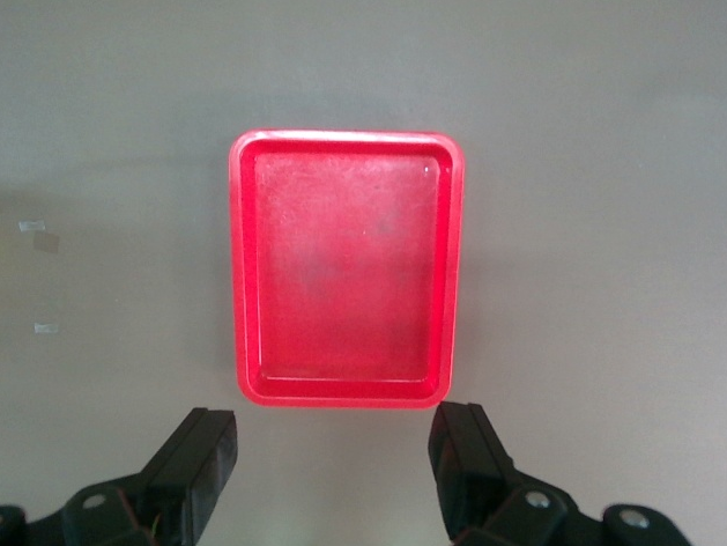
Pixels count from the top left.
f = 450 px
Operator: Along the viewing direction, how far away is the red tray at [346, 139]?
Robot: 19.8in
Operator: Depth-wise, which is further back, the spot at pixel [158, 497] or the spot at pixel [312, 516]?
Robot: the spot at pixel [312, 516]
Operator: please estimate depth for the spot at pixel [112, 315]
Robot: 22.4in
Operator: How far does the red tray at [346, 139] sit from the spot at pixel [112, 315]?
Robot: 14.5in
